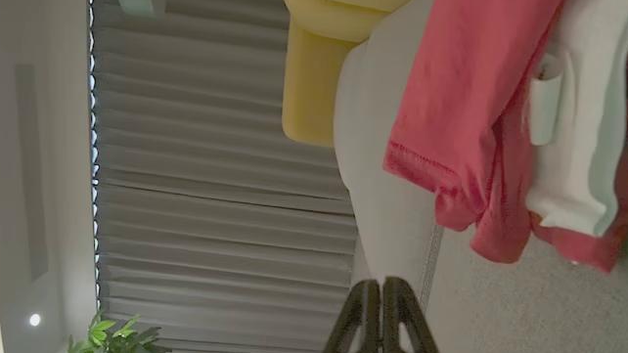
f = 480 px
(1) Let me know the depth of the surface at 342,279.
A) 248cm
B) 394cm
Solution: B)
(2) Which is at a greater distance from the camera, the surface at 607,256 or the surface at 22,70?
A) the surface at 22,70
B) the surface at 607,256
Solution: A)
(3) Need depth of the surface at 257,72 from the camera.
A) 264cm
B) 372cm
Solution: B)
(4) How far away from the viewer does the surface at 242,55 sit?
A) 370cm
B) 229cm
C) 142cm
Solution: A)
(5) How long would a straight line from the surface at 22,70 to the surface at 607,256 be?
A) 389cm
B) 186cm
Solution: A)
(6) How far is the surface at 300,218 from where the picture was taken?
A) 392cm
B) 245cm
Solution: A)
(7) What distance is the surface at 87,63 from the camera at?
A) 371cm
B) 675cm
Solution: A)
